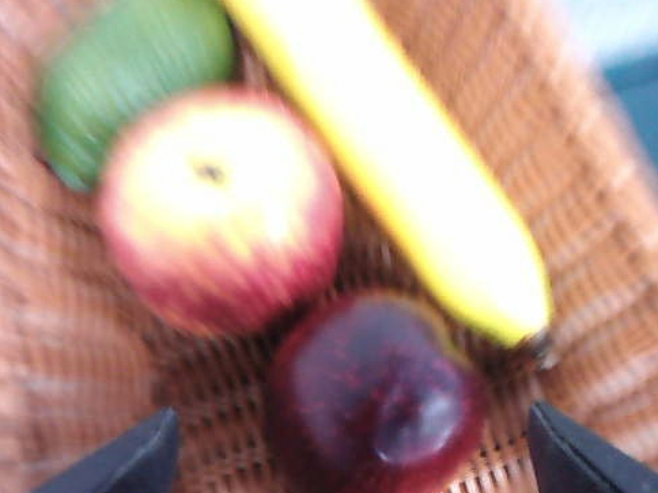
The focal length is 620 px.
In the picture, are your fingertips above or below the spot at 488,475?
The fingertips appear above the spot at 488,475 in the picture.
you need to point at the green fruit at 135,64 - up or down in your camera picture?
Pointing the TCP at the green fruit at 135,64 means moving it in the image up.
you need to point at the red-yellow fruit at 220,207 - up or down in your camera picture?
Pointing the TCP at the red-yellow fruit at 220,207 means moving it in the image up.
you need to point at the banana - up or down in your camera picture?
Pointing the TCP at the banana means moving it in the image up.
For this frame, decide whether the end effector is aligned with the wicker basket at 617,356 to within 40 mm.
nope
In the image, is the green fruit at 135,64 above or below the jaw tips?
In the image, the green fruit at 135,64 is above the jaw tips.
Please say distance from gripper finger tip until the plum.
The gap from the gripper tips to the plum is around 27 mm.
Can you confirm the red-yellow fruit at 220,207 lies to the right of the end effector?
nope
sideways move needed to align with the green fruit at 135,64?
The horizontal offset in the image from the tool tip to the green fruit at 135,64 is 71 mm left.
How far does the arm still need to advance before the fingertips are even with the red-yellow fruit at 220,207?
The forward distance from the fingertips along the gripper's pointing direction to the red-yellow fruit at 220,207 is 53 mm.
